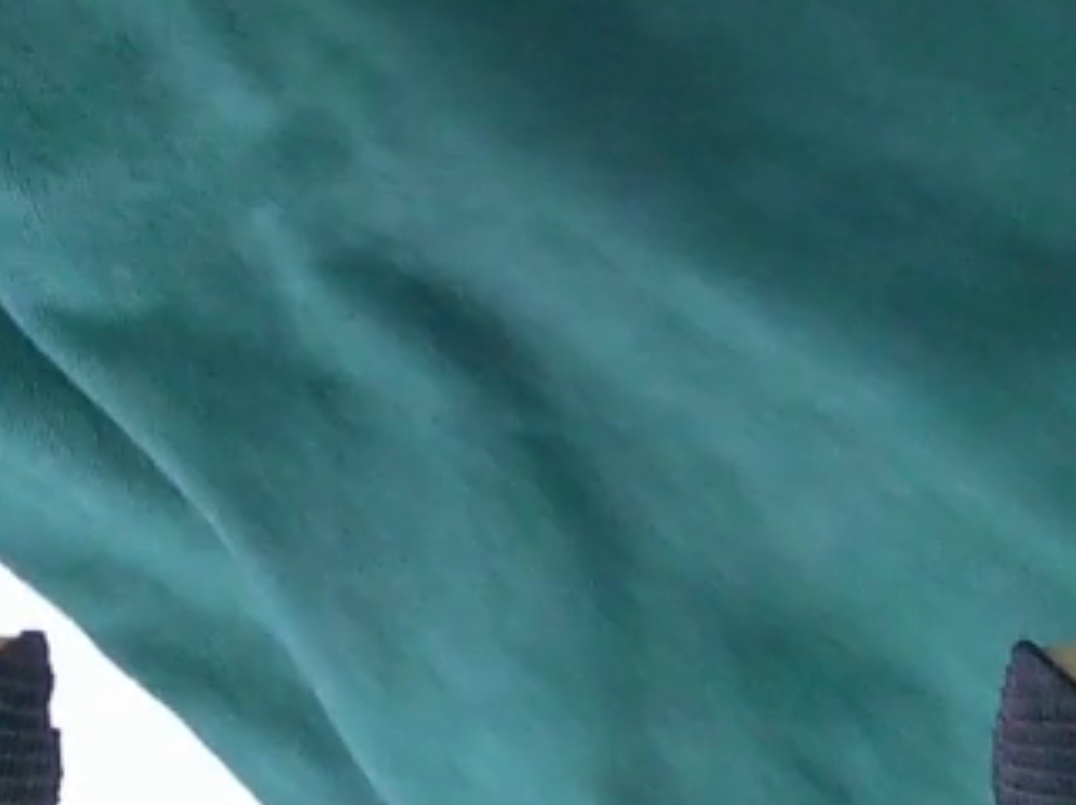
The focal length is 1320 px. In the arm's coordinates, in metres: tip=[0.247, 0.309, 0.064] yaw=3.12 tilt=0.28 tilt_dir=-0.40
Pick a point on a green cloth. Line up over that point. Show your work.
Green cloth: at (625, 95)
Spot straight below the gripper: (636, 425)
Offset right in the picture ≈ -0.002 m
Offset up in the picture ≈ 0.034 m
Picture right, in the arm's axes = (cos(yaw), sin(yaw)) = (cos(3.12), sin(3.12)) = (-1.000, 0.022)
Picture up, in the arm's axes = (-sin(yaw), cos(yaw)) = (-0.022, -1.000)
Move = offset right × picture right + offset up × picture up = -0.002 × (-1.000, 0.022) + 0.034 × (-0.022, -1.000) = (0.001, -0.034) m
New position = tip + move = (0.247, 0.309) + (0.001, -0.034) = (0.248, 0.275) m
Length of the move = √(0.001² + (-0.034)²) = 0.034 m
Lined up before moving (within 0.02 m)? 0.034 ≥ 0.02, so no
